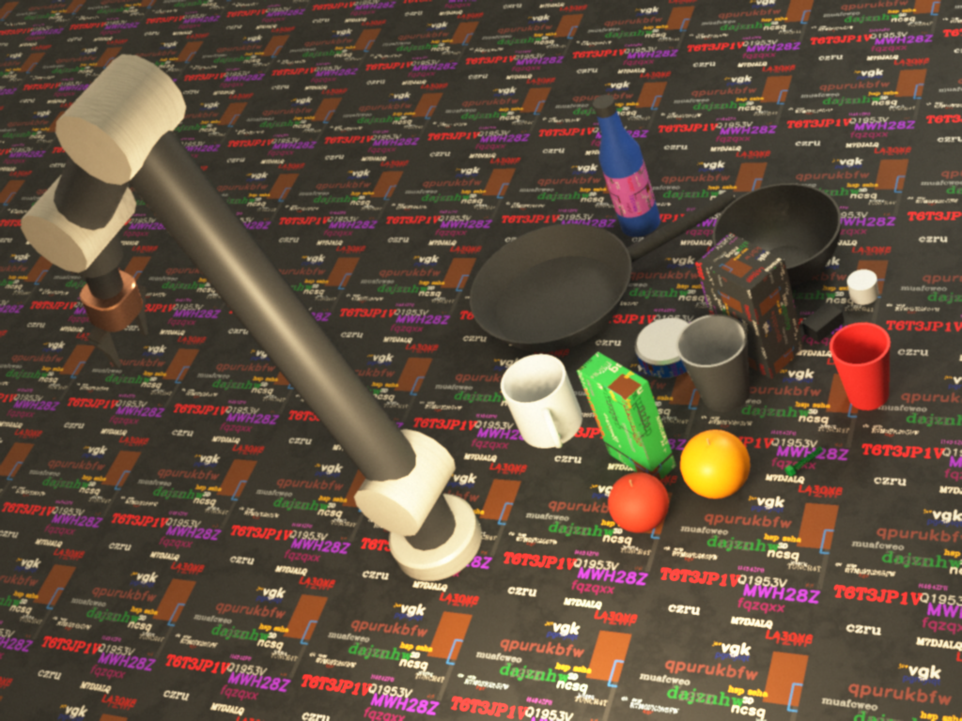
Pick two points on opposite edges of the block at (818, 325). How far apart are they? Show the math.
Real size ≈ 5.4 cm
Edges: (807, 335), (839, 309)
Apparent size = √((839 - 807)² + (335 - 309)²) = 41 px
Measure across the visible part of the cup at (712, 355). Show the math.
Real size ≈ 12.2 cm
Edges: (710, 316), (716, 410)
Apparent size = √((716 - 710)² + (410 - 316)²) = 94 px
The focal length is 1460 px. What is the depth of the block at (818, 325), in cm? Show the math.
Depth = focal length × real size / apparent size = 1460 × 5.4 / 41 = 192.3 cm
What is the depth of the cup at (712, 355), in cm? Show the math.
Depth = focal length × real size / apparent size = 1460 × 12.2 / 94 = 189.5 cm
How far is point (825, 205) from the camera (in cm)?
200.2
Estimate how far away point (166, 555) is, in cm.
201.3
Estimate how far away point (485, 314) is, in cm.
211.2
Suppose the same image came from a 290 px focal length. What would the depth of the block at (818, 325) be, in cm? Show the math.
Depth = focal length × real size / apparent size = 290 × 5.4 / 41 = 38.2 cm
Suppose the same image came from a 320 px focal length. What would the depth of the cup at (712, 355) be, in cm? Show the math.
Depth = focal length × real size / apparent size = 320 × 12.2 / 94 = 41.5 cm
